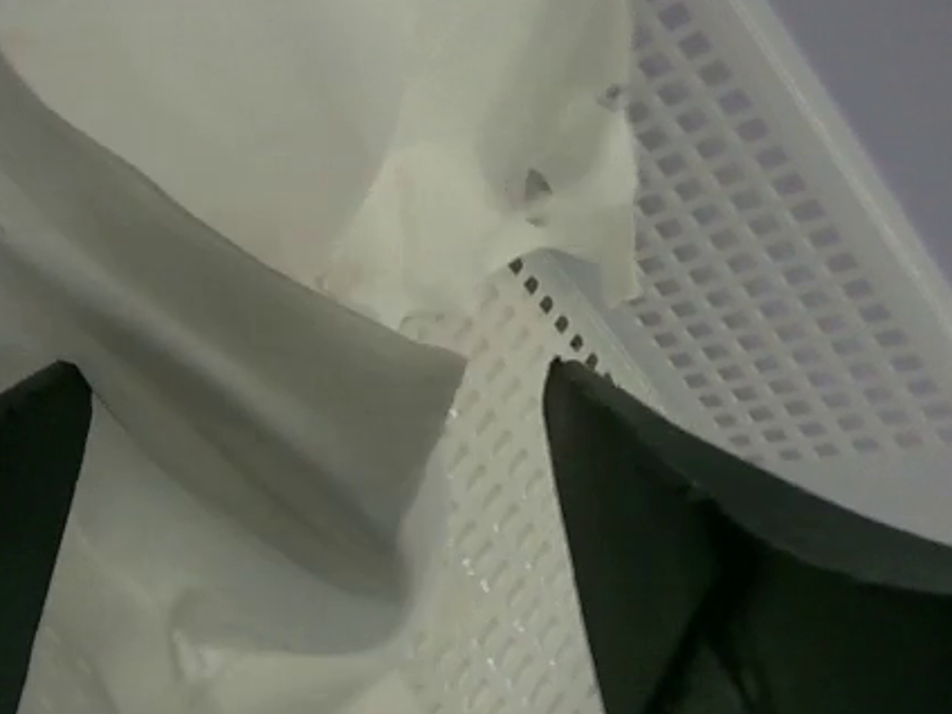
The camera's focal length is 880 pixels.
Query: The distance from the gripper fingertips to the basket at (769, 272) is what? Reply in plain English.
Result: Looks like 0.190m.
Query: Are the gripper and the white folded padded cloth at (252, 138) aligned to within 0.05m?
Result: yes
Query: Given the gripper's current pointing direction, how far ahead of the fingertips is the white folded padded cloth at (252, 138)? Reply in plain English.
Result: 0.035m or so.
